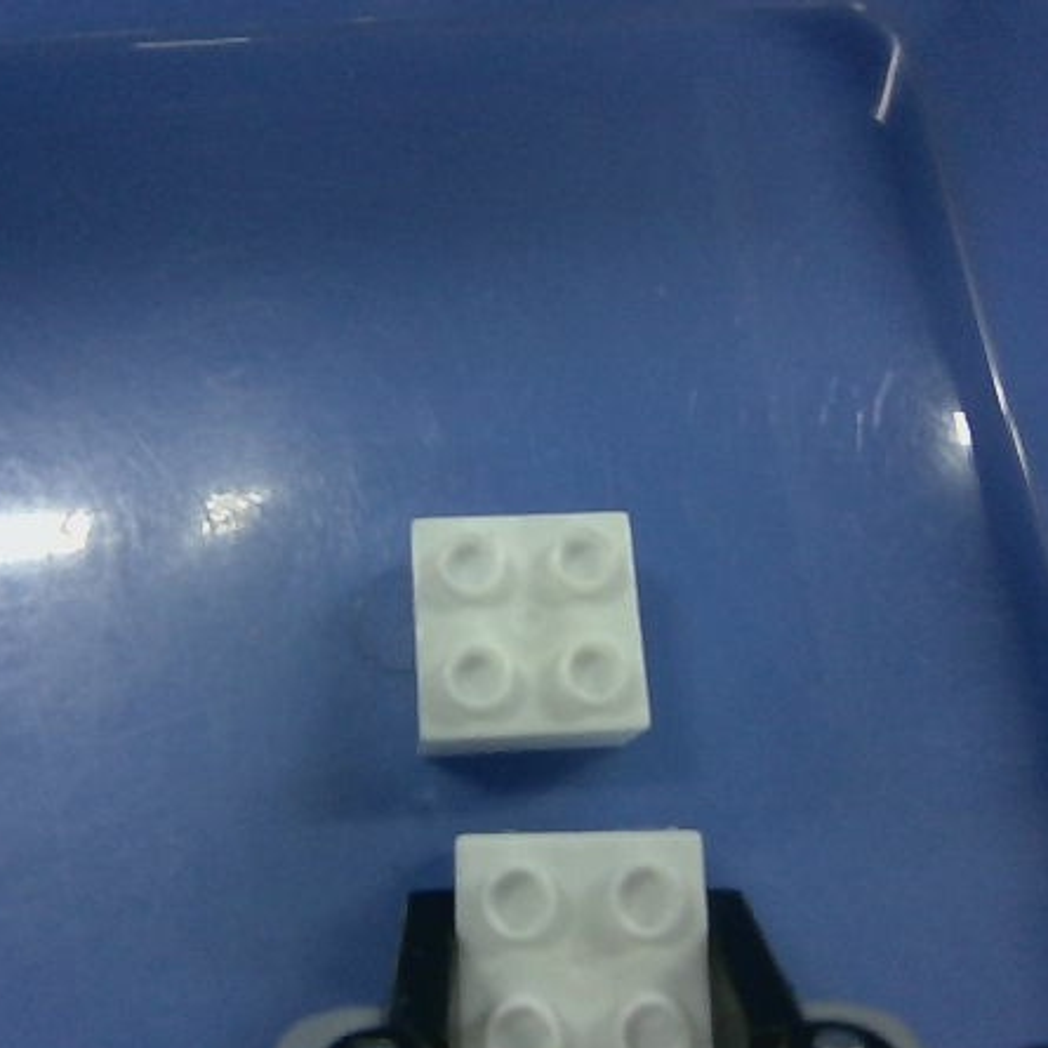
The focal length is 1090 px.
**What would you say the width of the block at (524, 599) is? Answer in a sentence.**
The block at (524, 599) is roughly 3.2 centimetres across.

